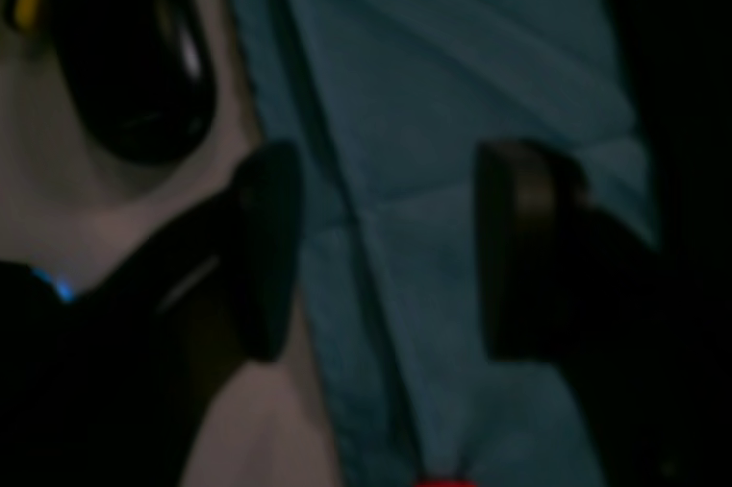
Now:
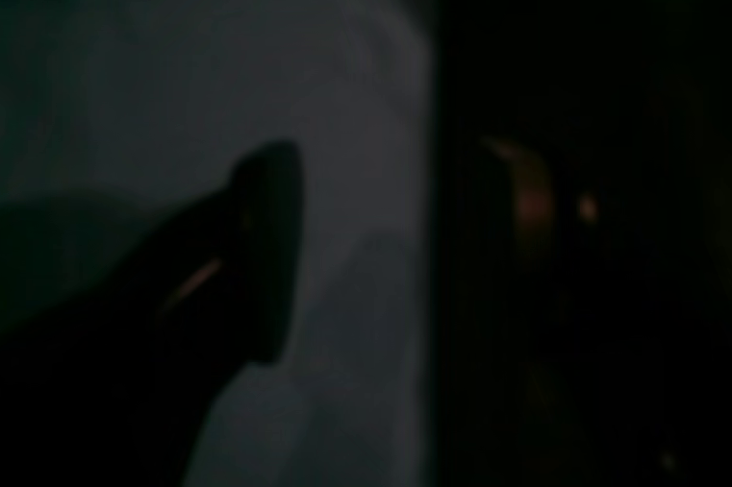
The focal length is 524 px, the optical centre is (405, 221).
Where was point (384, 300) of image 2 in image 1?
out of view
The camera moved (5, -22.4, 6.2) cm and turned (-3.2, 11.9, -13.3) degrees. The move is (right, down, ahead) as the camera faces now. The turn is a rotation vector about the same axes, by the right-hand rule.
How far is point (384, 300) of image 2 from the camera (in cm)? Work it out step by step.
Same point in image 1: out of view, so can't triangulate
Estimated depth ≈ 15.6 cm
